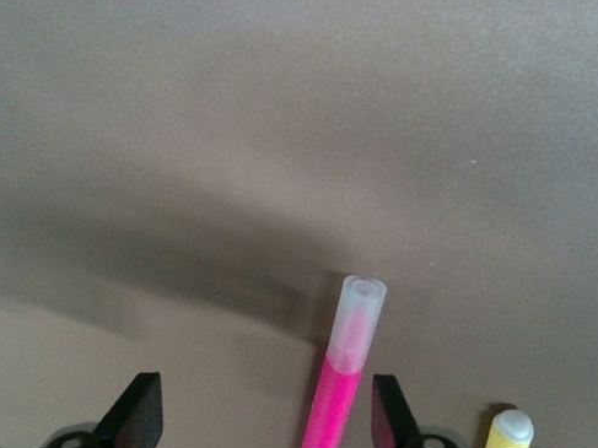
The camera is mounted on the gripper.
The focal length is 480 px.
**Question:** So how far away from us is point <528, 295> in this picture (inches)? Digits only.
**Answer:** 6.6

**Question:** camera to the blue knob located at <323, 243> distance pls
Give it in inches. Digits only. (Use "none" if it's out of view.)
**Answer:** none

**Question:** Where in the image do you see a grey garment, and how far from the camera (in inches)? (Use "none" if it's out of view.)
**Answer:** none

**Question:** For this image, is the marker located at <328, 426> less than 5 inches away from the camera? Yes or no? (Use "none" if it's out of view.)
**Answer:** No.

